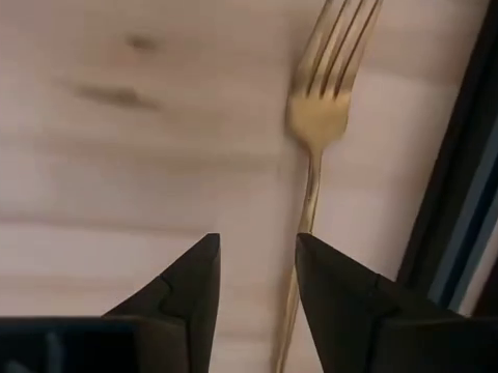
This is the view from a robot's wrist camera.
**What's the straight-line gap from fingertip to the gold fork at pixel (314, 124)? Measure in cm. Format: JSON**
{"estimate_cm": 5.6}

